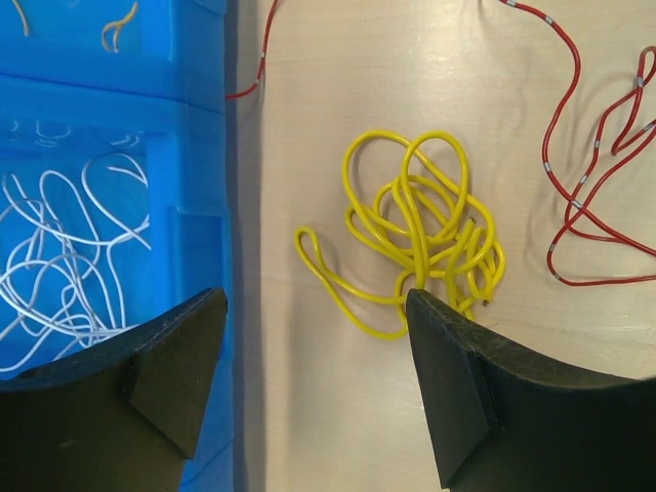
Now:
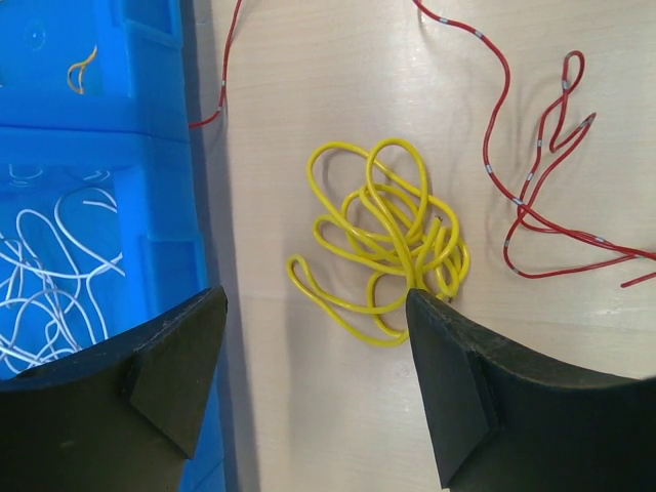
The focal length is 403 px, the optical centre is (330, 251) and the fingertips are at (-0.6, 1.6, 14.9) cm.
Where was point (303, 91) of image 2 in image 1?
[346, 70]
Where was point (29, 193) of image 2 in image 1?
[55, 153]
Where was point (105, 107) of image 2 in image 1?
[143, 68]
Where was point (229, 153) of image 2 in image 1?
[262, 129]
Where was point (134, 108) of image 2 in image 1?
[173, 72]
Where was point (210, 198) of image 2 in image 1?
[239, 174]
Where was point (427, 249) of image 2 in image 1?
[460, 250]
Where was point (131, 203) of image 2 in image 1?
[162, 172]
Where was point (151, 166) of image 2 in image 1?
[185, 135]
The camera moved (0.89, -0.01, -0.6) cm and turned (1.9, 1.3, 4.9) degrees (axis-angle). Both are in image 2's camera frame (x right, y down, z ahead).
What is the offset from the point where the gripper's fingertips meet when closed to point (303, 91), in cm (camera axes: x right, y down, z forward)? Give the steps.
In image 1: (346, 70)
Lens distortion: small
Without the rotation = (346, 70) rotated by (-1.9, -1.3, -4.9) degrees = (322, 86)
Parallax in x = 322 - 303 = 19 px
Pixels from centre = 322 - 330 = -8 px
Depth = (focal length · move right - pixels from centre · move ahead) / parallax = (403 · 0.89 - (-8) · (-0.6)) / 19 = (358.67 - 4.8) / 19 = 353.87 / 19 = 18.6 cm
Right of the camera = (x - centre x) · depth / focal length = (303 - 330) · 18.6 / 403 = -1.2 cm
Down from the camera = (y - centre y) · depth / focal length = (91 - 251) · 18.6 / 403 = -7.4 cm
From the fingertips = (right, down, depth) - fingertips = (-1.2, -7.4, 18.6) - (-0.6, 1.6, 14.9) = (-0.6, -9.0, 3.7) cm
If I closed now, would that point be between the fingertips? no
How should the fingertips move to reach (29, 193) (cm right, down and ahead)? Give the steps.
In image 1: (55, 153)
Lens distortion: small
Without the rotation = (55, 153) rotated by (-1.9, -1.3, -4.9) degrees = (36, 190)
Parallax in x = 36 - 29 = 7 px, too small to triangulate
Estimated depth ≈ 23.0 cm
Right of the camera ≈ -17.5 cm
Down from the camera ≈ -3.4 cm
From the fingertips = (right, down, depth) - fingertips = (-17.5, -3.4, 23.0) - (-0.6, 1.6, 14.9) = (-16.9, -5.0, 8.1) cm
If I closed now, would that point be between the fingertips? no
